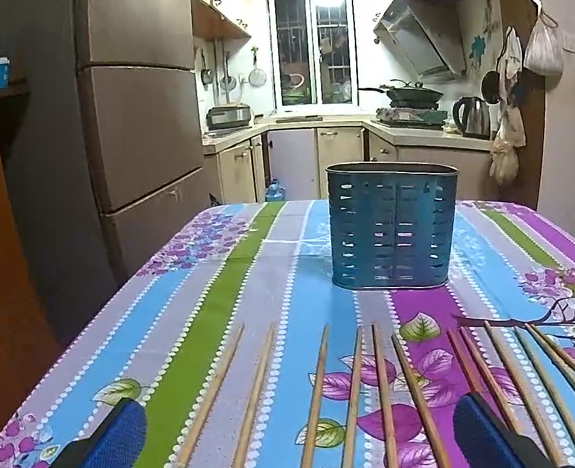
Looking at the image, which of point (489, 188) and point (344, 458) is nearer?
point (344, 458)

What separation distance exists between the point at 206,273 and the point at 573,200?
155.5 centimetres

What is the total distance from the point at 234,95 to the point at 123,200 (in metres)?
2.78

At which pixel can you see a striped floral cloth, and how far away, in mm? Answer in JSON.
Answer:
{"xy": [237, 286], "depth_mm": 460}

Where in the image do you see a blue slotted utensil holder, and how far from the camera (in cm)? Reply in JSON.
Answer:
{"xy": [392, 226], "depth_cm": 40.2}

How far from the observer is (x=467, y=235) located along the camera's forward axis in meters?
0.57

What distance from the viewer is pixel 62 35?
65.4 centimetres

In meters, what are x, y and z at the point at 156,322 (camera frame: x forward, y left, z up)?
(0.395, 0.150, -0.097)

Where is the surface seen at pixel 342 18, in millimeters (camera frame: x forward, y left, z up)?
(3128, -497, 2105)

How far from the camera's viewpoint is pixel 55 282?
34.16 inches

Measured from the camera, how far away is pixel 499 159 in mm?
1369

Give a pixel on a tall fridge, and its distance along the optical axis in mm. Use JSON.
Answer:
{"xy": [129, 98], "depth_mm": 817}

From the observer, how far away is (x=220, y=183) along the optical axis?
1.73m

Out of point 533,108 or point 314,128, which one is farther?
point 314,128

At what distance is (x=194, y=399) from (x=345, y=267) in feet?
0.77

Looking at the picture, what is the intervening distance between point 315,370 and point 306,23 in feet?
11.79

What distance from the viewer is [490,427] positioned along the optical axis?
77mm

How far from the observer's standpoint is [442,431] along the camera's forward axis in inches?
8.59

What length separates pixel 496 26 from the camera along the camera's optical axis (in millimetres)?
1410
